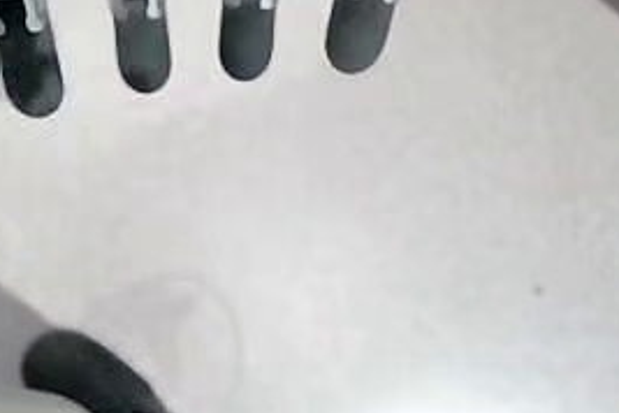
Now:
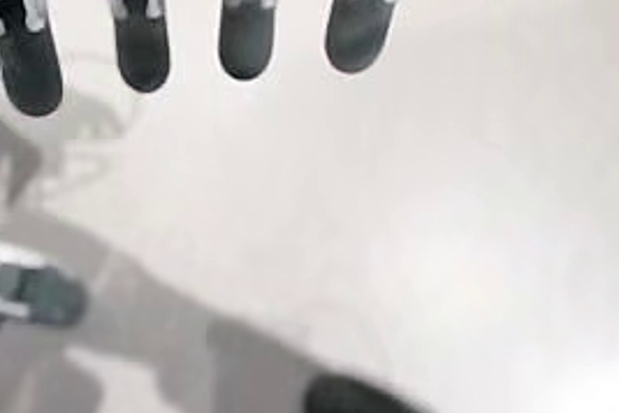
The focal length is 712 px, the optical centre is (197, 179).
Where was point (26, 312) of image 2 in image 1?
out of view
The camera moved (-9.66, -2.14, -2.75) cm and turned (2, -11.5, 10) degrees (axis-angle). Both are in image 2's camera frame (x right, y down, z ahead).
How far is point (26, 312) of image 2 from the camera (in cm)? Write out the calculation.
Same point in image 1: out of view, so can't triangulate
Depth: about 60.6 cm
